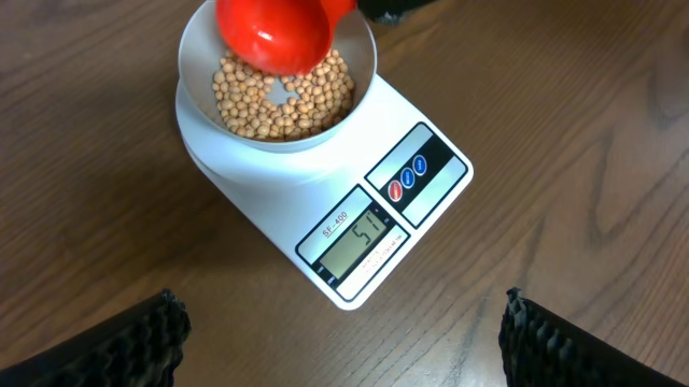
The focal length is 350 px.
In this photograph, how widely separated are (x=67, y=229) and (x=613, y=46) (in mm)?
507

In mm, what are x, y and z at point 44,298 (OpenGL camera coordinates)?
(-212, -73, -242)

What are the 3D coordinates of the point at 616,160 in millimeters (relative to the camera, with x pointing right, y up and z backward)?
(239, 30, -309)

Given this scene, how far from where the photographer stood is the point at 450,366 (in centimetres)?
25.3

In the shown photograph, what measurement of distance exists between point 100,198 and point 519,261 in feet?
1.078

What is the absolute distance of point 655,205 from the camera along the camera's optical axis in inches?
11.81

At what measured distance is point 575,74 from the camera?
0.329 m

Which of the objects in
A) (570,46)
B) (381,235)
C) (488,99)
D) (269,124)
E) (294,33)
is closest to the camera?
(294,33)

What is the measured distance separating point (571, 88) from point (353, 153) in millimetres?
224

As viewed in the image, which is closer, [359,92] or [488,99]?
[359,92]

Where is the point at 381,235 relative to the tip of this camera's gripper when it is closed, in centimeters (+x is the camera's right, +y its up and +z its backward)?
(2.6, 0.3, -16.1)

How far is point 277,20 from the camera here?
0.659 ft

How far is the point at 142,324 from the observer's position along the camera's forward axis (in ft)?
0.267

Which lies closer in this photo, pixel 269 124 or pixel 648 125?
pixel 269 124

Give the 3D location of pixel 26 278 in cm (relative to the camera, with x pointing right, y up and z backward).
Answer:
(-22.7, -6.0, -24.4)

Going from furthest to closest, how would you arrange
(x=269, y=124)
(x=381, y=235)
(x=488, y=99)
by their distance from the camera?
(x=488, y=99), (x=381, y=235), (x=269, y=124)

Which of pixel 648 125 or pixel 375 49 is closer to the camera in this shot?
pixel 375 49

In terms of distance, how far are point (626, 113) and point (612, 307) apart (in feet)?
0.590

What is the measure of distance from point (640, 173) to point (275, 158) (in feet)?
1.038

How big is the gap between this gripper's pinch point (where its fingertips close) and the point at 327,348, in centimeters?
17.2

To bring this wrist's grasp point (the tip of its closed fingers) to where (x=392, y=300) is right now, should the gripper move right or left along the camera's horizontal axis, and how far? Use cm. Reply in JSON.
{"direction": "right", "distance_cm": 3.4}

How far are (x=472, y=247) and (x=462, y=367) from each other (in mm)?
88

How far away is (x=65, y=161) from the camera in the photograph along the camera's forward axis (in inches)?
10.56

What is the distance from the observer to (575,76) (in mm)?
328

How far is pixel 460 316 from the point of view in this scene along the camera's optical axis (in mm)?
262

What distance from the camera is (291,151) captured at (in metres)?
0.227

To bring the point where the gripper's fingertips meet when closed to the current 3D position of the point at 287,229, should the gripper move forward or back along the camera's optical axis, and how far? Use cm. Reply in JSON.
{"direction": "forward", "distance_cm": 15.1}
